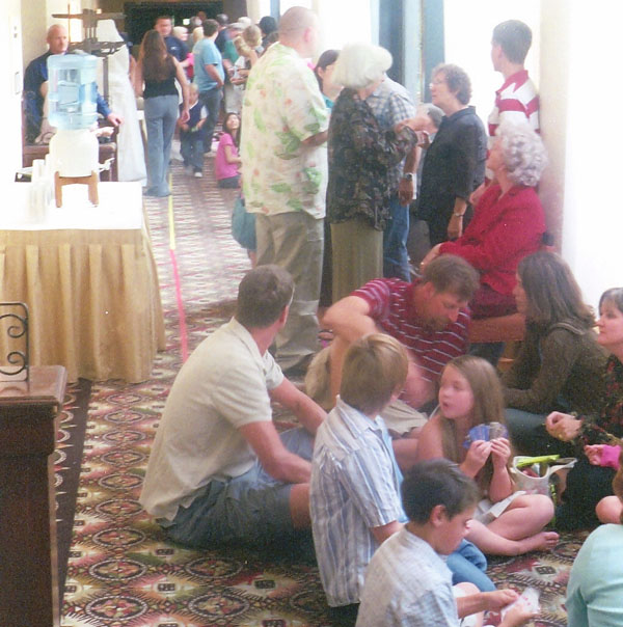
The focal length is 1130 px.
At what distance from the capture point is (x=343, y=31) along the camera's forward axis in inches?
370

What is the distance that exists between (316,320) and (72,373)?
1207mm

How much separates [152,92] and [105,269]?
213 inches

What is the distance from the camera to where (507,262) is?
4.85m

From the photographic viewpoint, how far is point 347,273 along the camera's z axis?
219 inches

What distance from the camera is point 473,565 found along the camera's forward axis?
10.8 feet

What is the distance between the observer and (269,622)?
3.23 metres

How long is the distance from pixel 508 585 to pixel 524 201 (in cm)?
196

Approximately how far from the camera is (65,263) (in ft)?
16.8

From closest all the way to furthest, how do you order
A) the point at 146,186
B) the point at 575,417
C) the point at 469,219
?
the point at 575,417 → the point at 469,219 → the point at 146,186

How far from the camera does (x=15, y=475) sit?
2.66 m

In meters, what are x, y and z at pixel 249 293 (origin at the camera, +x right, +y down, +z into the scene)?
(-0.19, -0.06, 3.57)

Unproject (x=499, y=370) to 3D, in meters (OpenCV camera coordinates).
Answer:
(0.84, 0.25, 5.02)

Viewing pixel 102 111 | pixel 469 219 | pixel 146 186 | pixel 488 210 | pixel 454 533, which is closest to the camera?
pixel 454 533

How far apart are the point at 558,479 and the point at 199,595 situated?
51.0 inches

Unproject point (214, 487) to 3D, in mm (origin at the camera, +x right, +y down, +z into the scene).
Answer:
(-309, 554, 3605)

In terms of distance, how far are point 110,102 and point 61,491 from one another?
22.5ft

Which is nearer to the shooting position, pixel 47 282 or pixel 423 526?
pixel 423 526

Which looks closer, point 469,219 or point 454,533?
point 454,533

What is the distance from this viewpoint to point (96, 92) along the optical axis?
815cm

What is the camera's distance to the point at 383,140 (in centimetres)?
539

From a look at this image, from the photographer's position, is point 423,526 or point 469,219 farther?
point 469,219

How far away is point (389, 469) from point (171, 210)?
7.31 metres
